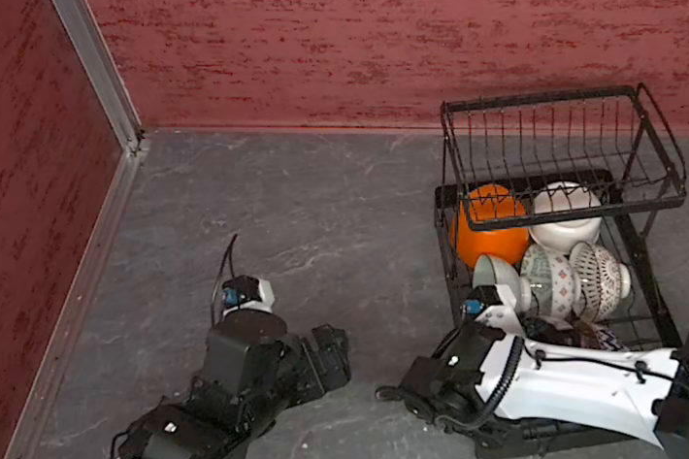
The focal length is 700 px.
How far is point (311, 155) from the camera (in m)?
1.213
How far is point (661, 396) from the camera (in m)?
0.510
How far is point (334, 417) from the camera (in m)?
0.909
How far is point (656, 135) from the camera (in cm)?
90.3
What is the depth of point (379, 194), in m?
1.157
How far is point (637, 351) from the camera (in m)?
0.555
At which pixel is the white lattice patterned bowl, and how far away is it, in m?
(600, 282), 0.920 m
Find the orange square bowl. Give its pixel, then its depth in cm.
(511, 246), 100.6 cm
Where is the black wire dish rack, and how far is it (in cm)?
(511, 165), 92.9 cm
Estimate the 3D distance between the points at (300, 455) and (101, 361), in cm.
31.9
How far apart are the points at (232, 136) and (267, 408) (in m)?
0.681
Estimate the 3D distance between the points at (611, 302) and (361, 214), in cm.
41.7
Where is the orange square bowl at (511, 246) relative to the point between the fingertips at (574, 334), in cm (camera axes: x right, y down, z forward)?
-5.9, -9.6, 15.0
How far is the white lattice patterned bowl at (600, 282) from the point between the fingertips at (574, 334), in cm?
9.7
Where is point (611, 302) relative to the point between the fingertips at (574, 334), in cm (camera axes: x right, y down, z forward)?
6.4, -2.9, 7.1
